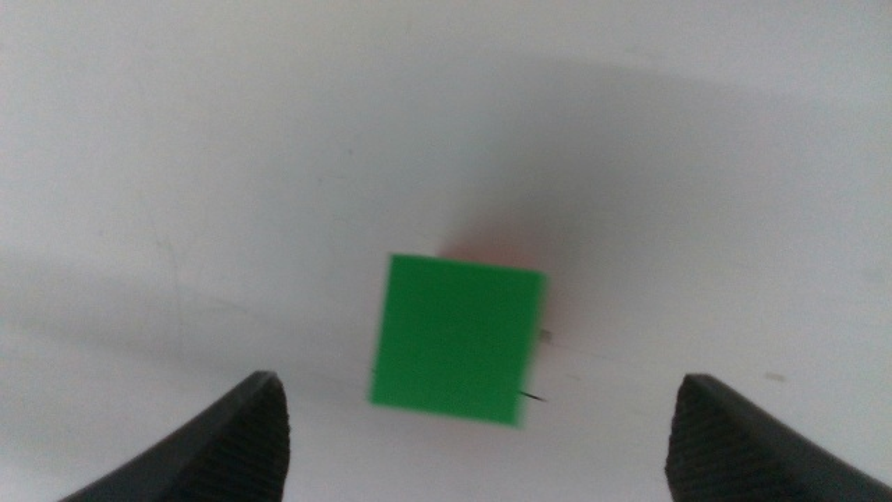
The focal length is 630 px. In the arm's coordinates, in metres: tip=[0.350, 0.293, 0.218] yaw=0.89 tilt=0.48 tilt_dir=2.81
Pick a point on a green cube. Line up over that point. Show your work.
Green cube: at (457, 335)
Spot straight below the gripper: (514, 372)
Gap right in the picture: about -0.019 m
Gap up in the picture: about 0.012 m
Picture right, in the arm's axes = (cos(yaw), sin(yaw)) = (cos(0.89), sin(0.89)) = (0.629, 0.777)
Picture up, in the arm's axes = (-sin(yaw), cos(yaw)) = (-0.777, 0.629)
Move = gap right * picture right + gap up * picture up = -0.019 * (0.629, 0.777) + 0.012 * (-0.777, 0.629) = (-0.021, -0.007) m
Goal = tip + move = (0.350, 0.293) + (-0.021, -0.007) = (0.329, 0.286) m
Distance to move = sqrt((-0.021)^2 + (-0.007)^2) = 0.022 m
Lined up already (within 0.02 m)? 0.022 >= 0.02, so no
